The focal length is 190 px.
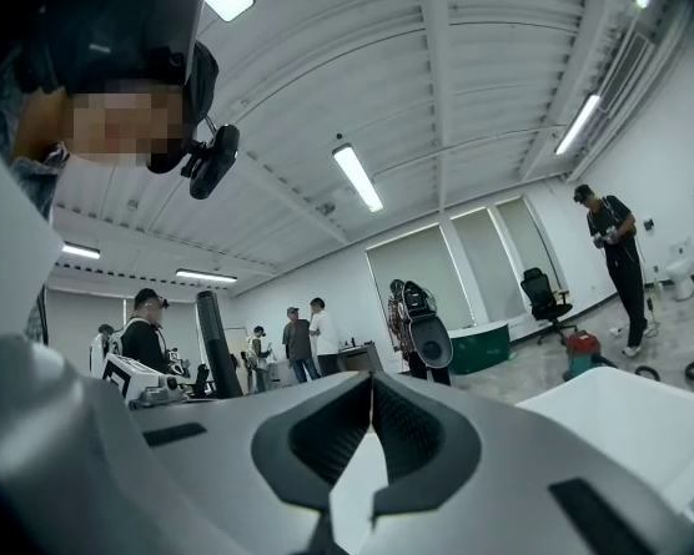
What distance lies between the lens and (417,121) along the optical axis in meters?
1.663

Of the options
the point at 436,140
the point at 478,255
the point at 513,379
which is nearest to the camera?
the point at 513,379

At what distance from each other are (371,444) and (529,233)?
13.721ft

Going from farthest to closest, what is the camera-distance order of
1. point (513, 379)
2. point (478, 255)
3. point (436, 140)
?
1. point (478, 255)
2. point (436, 140)
3. point (513, 379)

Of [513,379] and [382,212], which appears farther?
[382,212]

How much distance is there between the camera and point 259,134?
1.531 meters

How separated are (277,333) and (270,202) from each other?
310.0cm

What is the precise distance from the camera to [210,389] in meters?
3.289

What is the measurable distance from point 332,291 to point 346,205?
6.022ft

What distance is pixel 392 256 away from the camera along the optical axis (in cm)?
374.6

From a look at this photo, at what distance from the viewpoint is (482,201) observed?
3048 mm

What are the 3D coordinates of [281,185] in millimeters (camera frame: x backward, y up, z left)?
(-2165, 1137, 829)

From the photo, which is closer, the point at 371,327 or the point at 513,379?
the point at 513,379

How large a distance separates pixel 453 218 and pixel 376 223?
158.5 cm

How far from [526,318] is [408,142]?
3.443 meters

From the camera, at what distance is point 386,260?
3.784m

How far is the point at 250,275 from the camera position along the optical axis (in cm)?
461.1

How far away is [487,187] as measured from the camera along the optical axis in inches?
109.31

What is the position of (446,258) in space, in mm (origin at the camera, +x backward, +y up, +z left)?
(-3324, 370, -1920)

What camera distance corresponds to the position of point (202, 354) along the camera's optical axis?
146.64 inches

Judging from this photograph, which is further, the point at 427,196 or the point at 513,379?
the point at 427,196

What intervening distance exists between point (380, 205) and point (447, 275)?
1918mm

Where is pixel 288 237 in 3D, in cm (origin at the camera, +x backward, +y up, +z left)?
(-346.0, 74.6, 109.7)
